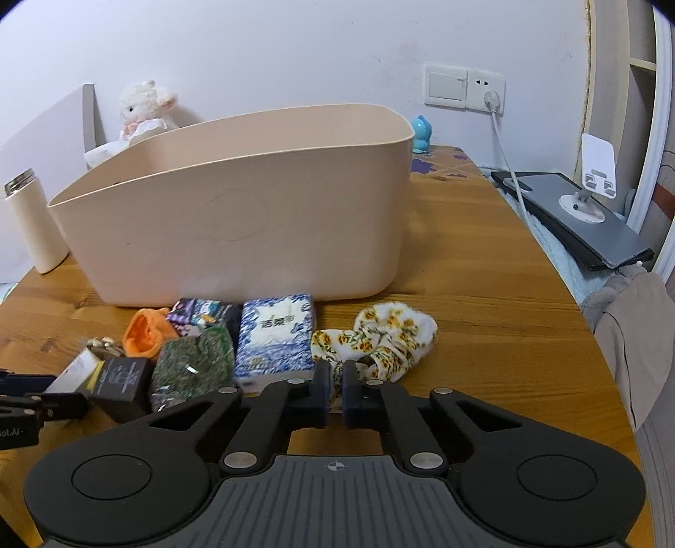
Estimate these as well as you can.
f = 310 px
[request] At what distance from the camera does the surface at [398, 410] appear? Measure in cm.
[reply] Approximately 7.9 centimeters.
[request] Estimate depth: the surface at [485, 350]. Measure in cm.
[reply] Approximately 19.3 centimeters.
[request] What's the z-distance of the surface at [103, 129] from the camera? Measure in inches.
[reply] Approximately 22.7 inches.
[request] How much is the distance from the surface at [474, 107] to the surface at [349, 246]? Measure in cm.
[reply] Approximately 55.8 centimeters.
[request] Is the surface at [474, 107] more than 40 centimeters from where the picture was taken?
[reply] Yes.
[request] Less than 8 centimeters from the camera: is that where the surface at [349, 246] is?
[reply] No.
